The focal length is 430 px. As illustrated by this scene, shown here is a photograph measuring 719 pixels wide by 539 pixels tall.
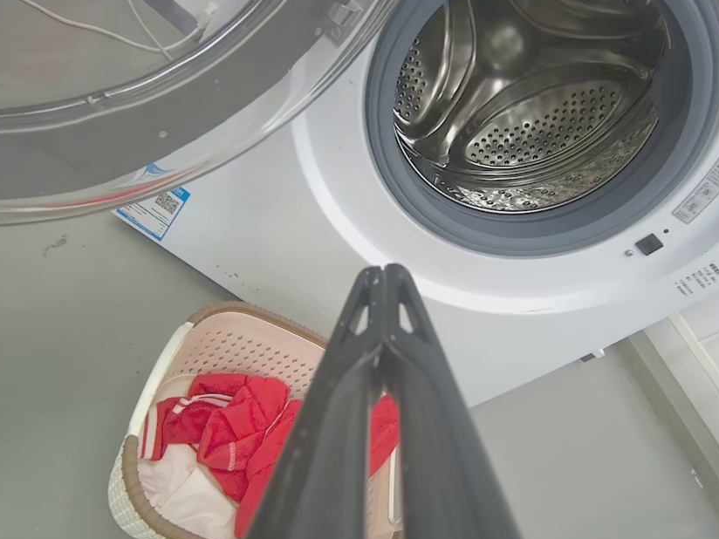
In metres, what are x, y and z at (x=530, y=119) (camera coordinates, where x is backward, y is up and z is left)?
(-0.755, 0.276, -0.314)

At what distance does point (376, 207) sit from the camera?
1.698 feet

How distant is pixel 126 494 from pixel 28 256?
13.87 inches

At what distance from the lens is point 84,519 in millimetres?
436

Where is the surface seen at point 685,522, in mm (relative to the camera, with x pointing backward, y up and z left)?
(-1154, -733, -933)

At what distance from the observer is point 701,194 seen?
1.372 ft

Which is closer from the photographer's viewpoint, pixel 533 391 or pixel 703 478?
pixel 533 391

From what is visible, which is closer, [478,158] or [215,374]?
[215,374]

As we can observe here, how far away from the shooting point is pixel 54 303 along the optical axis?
0.525m

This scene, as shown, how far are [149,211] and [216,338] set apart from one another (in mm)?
200

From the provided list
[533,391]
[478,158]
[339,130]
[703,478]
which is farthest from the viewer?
[703,478]

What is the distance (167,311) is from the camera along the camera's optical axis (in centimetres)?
60.3

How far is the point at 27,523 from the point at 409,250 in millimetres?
472

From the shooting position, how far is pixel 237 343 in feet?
1.768

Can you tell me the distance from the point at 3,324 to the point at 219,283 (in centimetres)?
24.6

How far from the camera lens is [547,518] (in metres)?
0.834

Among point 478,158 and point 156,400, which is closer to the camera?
point 156,400

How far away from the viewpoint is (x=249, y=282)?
623 mm

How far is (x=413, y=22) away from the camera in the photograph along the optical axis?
1.253 feet

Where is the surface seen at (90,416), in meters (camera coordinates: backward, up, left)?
(-0.486, -0.160, 0.292)

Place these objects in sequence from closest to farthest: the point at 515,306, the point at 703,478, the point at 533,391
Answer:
1. the point at 515,306
2. the point at 533,391
3. the point at 703,478

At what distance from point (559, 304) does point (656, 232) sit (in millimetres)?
141

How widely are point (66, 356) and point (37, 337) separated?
0.037 m
